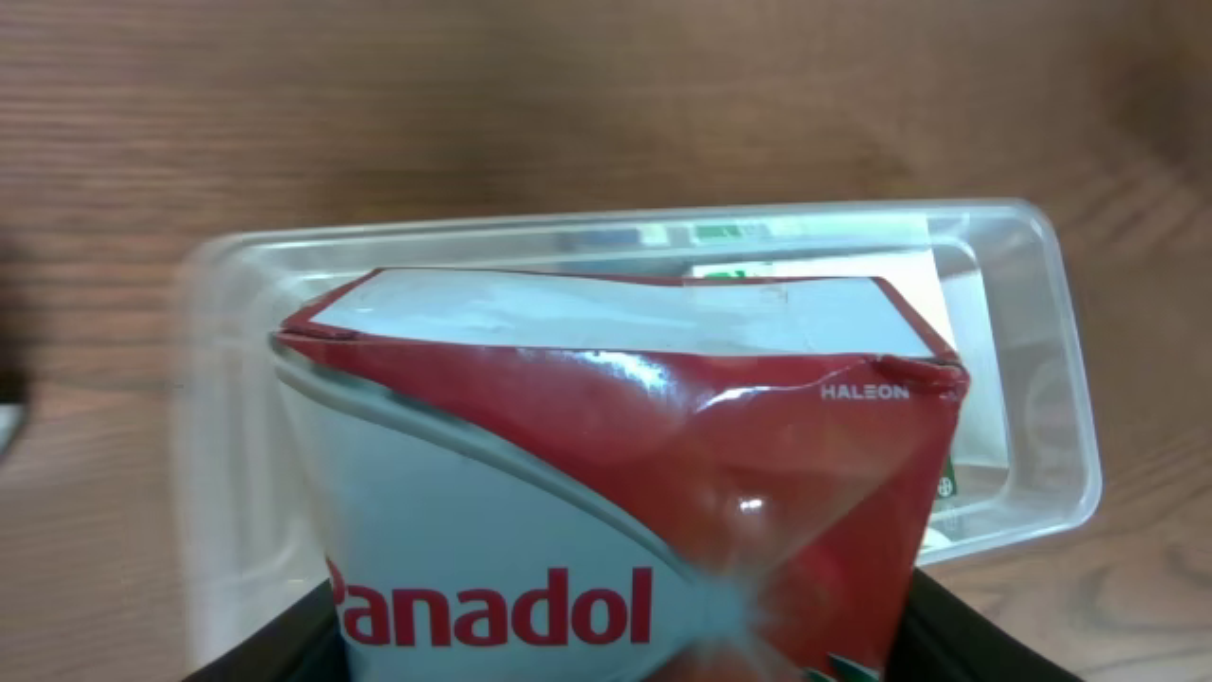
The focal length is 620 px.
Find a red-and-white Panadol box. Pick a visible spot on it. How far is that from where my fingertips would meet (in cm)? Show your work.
Where the fingertips would meet: pixel (604, 558), depth ~ 9.5 cm
Red-and-white Panadol box: pixel (625, 457), depth ~ 5.8 cm
Forward = object depth - fingertip depth = 5.8 - 9.5 = -3.7 cm
Right of the fingertips ~ 0.2 cm
Down from the fingertips ~ -2.3 cm
Straight-line distance = sqrt(forward**2 + right**2 + down**2) = sqrt((-3.7)**2 + 0.2**2 + (-2.3)**2) = 4.4 cm
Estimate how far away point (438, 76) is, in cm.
29.7
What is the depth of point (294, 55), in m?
0.281
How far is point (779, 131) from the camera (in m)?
0.340
